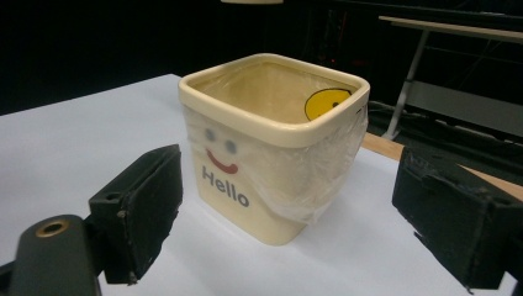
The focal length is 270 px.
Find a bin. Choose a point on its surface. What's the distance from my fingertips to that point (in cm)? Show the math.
Where the fingertips would meet: pixel (282, 163), depth ~ 11.2 cm
Bin: pixel (275, 107), depth ~ 37.7 cm
Ahead = object depth - fingertip depth = 37.7 - 11.2 = 26.5 cm
Right of the fingertips ~ 1.2 cm
Down from the fingertips ~ -6.2 cm
Straight-line distance = sqrt(ahead**2 + right**2 + down**2) = sqrt(26.5**2 + 1.2**2 + (-6.2)**2) = 27.2 cm
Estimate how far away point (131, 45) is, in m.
1.000
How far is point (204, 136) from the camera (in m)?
0.265
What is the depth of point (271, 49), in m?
1.907
